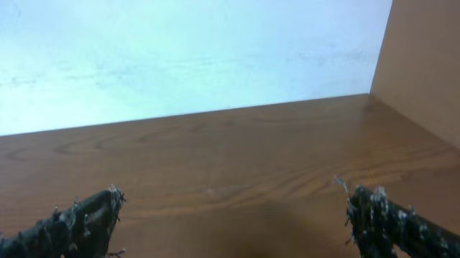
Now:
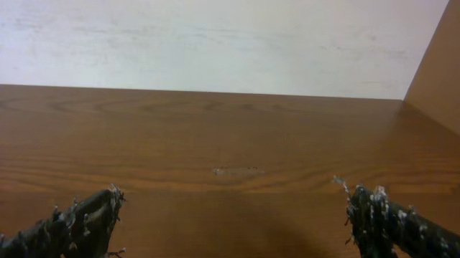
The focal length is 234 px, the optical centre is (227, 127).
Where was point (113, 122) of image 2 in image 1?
[113, 158]
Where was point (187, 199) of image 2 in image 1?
[187, 220]
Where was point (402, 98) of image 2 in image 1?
[368, 91]
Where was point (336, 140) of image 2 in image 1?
[309, 145]
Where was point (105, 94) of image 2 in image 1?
[101, 131]
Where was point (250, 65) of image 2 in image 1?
[227, 84]
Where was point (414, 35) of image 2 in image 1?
[368, 37]
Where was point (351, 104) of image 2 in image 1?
[323, 105]
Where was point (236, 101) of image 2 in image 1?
[220, 119]
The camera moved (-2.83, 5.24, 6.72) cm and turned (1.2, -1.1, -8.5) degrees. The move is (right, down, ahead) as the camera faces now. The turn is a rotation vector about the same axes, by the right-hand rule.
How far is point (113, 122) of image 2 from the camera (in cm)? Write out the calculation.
Same point in image 1: (113, 158)
Lens distortion: small
Corrected for the turn = (113, 158) rotated by (-1.2, 1.1, 8.5) degrees = (115, 146)
Disparity in y = 146 - 122 = 24 px
Pixels from centre = 146 - 127 = 19 px
Depth = (focal length · move down - pixels from centre · move ahead) / disparity = (234 · 5.24 - 19 · 6.72) / 24 = (1226.16 - 127.68) / 24 = 1098.48 / 24 = 45.8 cm
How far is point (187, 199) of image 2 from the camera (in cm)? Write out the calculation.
Same point in image 1: (187, 220)
Lens distortion: small
Corrected for the turn = (187, 220) rotated by (-1.2, 1.1, 8.5) degrees = (178, 219)
Disparity in y = 219 - 199 = 20 px
Pixels from centre = 219 - 127 = 92 px
Depth = (focal length · move down - pixels from centre · move ahead) / disparity = (234 · 5.24 - 92 · 6.72) / 20 = (1226.16 - 618.24) / 20 = 607.92 / 20 = 30.4 cm
